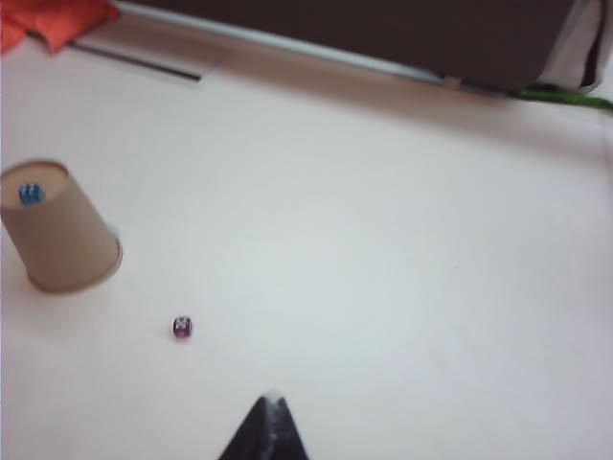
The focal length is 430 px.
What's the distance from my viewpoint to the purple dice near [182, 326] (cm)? 33.4
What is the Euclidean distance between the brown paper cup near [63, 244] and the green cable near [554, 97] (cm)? 61.3
